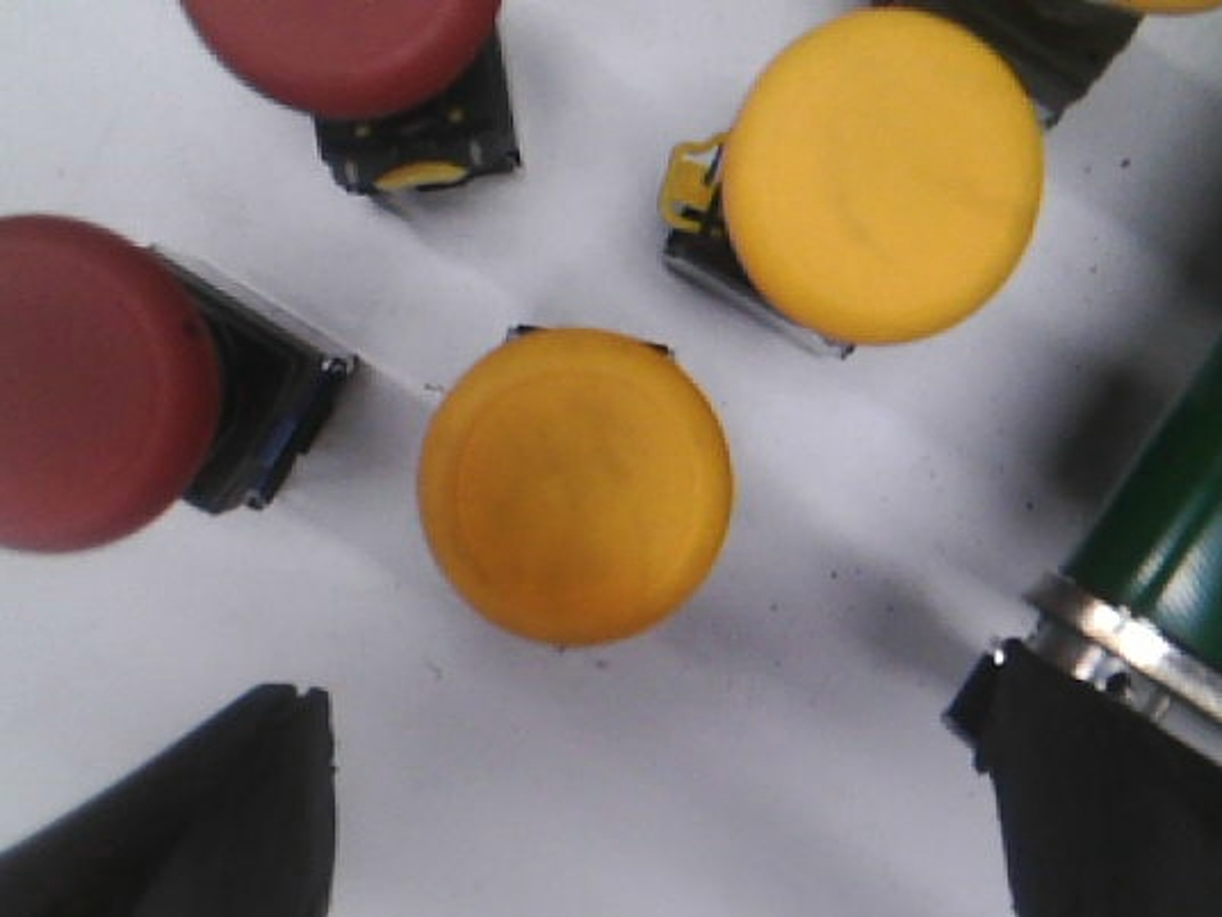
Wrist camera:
To make the red button @ (71,354) bump the yellow button @ (573,473) by a sideways shove, should the shove go rightward or leftward, as the camera sees it?
a. leftward
b. rightward
Answer: b
If this photo were turned upside down, would the red button @ (71,354) show up to the right or left of the yellow button @ (573,473)?
a. right
b. left
Answer: a
